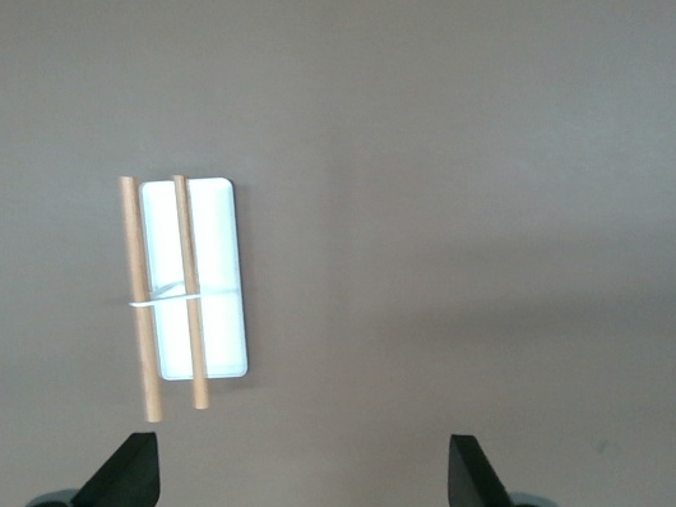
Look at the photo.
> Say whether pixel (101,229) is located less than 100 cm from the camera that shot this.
yes
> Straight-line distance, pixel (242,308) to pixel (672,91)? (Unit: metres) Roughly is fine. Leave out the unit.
0.58
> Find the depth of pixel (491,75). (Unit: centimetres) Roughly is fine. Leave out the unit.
59
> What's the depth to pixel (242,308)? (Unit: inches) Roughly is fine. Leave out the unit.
24
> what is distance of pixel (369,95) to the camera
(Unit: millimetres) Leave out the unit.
593
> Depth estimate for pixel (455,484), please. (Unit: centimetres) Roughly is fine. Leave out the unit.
14
